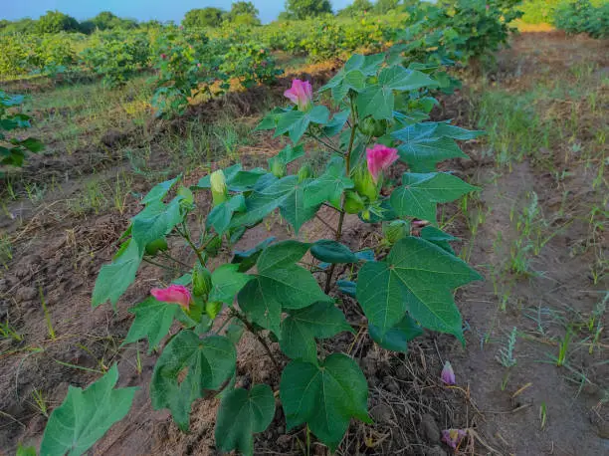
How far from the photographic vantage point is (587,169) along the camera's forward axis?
2775 millimetres

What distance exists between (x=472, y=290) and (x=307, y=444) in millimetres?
1187

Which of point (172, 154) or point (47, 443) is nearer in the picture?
point (47, 443)

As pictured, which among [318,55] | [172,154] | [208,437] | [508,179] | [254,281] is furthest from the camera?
[318,55]

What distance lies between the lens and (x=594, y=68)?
591 centimetres

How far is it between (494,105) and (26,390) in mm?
4445

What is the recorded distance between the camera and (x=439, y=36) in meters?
4.07

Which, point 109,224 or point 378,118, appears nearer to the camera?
point 378,118

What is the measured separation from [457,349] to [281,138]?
232 cm

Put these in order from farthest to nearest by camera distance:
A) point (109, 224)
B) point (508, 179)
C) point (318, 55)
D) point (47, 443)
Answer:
point (318, 55) → point (508, 179) → point (109, 224) → point (47, 443)

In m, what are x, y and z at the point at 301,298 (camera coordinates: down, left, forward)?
(0.14, 0.01, 0.81)

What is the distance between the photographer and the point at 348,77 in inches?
37.0

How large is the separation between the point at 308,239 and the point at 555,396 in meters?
1.25

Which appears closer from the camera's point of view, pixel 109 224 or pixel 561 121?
pixel 109 224

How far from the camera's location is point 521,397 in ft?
4.57

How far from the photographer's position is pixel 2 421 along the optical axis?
138 cm

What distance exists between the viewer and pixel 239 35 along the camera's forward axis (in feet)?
28.9

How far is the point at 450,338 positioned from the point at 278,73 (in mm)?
4366

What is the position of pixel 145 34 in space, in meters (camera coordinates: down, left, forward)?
(-5.62, 4.61, 11.45)

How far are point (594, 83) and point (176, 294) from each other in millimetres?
5771

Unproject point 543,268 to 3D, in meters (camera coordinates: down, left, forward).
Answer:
(0.21, -1.23, 2.03)

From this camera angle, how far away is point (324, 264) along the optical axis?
4.89 ft

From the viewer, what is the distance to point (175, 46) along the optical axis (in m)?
4.43
